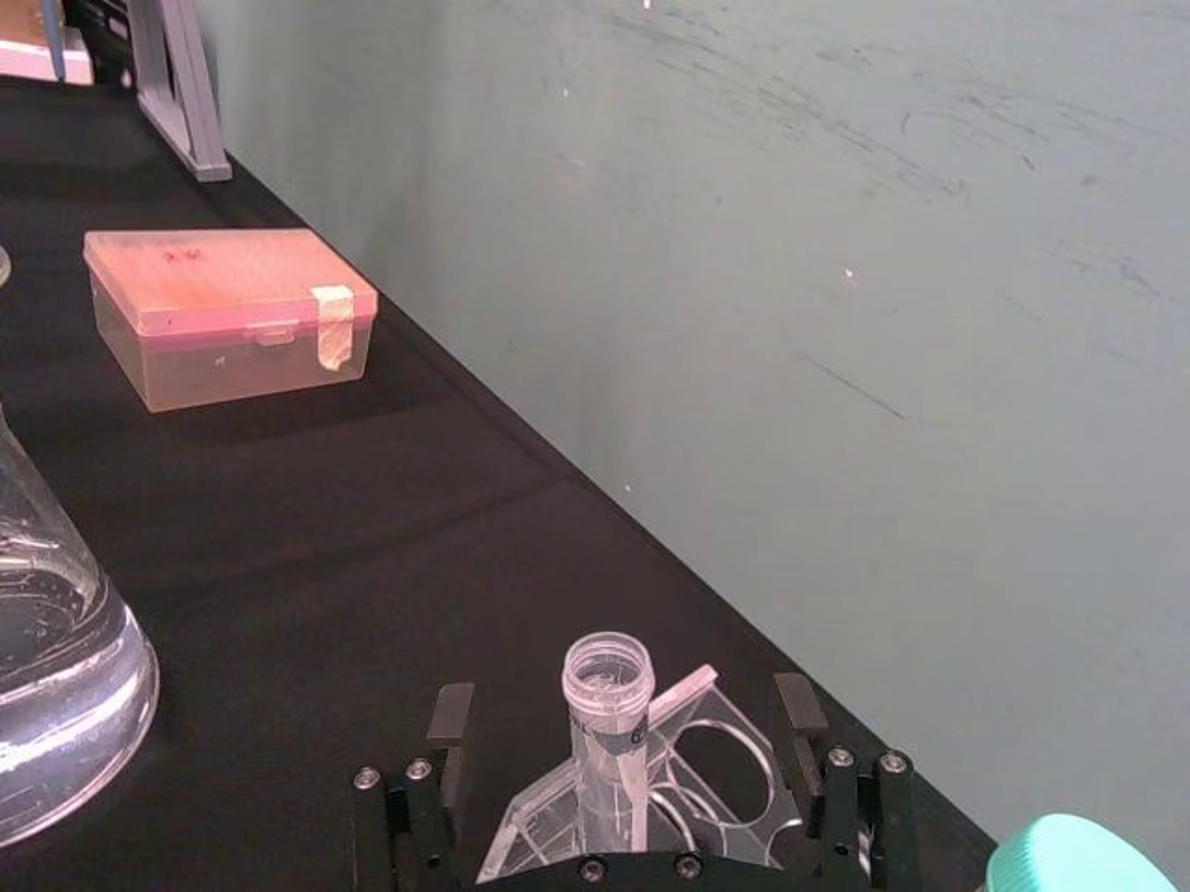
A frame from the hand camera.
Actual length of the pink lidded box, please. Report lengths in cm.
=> 13.7 cm.
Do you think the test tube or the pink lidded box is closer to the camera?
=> The test tube is closest.
